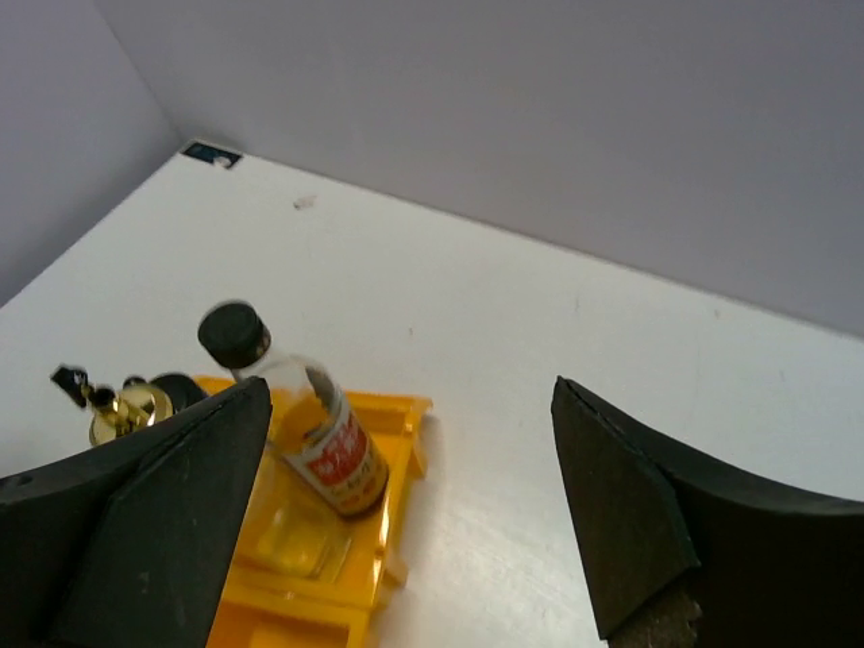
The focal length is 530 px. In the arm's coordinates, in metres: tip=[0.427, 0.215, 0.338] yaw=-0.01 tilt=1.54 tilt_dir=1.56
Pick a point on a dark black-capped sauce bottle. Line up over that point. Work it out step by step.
Dark black-capped sauce bottle: pixel (331, 452)
Where the gripper would land: (484, 608)
Offset right in the image ≈ -0.087 m
Offset up in the image ≈ 0.070 m
Image right, in the arm's axes = (cos(yaw), sin(yaw)) = (cos(-0.01), sin(-0.01)) = (1.000, -0.010)
Image up, in the arm's axes = (-sin(yaw), cos(yaw)) = (0.010, 1.000)
Move = offset right * image right + offset up * image up = -0.087 * (1.000, -0.010) + 0.070 * (0.010, 1.000) = (-0.086, 0.071) m
Goal = tip + move = (0.427, 0.215) + (-0.086, 0.071) = (0.341, 0.286) m
Length of the move = sqrt((-0.086)^2 + 0.071^2) = 0.112 m
Lined up to begin with (within 0.02 m)? 0.112 >= 0.02, so no
